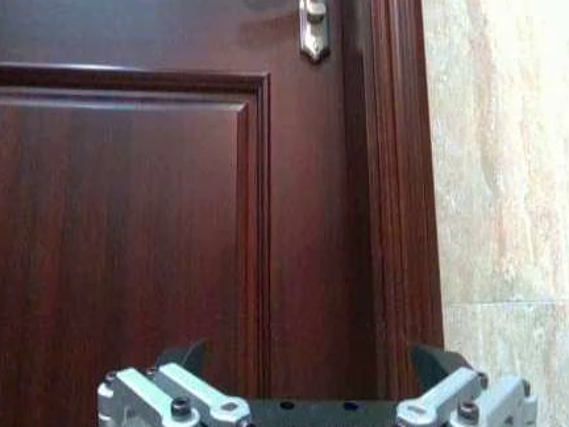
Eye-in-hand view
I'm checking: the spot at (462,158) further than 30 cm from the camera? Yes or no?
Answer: yes
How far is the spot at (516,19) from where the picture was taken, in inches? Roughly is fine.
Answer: about 23 in
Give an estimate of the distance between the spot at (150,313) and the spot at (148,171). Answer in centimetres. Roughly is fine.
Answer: about 14 cm
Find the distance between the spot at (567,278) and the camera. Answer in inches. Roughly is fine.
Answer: about 21 in
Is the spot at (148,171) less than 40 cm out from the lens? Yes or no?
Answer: no
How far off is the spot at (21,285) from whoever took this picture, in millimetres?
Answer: about 558 mm
